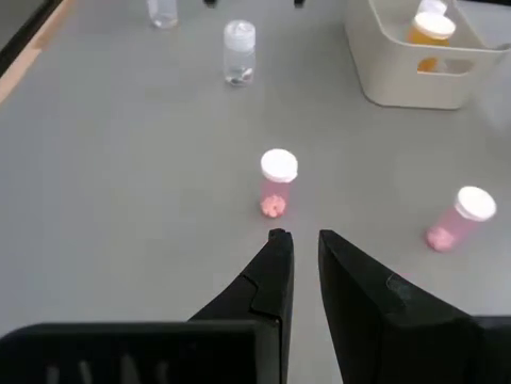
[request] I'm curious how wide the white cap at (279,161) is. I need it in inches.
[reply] 1.0 inches
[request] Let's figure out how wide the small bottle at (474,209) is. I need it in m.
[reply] 0.024 meters
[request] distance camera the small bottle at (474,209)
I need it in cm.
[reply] 24.0 centimeters
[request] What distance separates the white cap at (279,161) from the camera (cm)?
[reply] 24.9 centimeters
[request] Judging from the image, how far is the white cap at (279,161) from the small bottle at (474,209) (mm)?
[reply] 141 millimeters
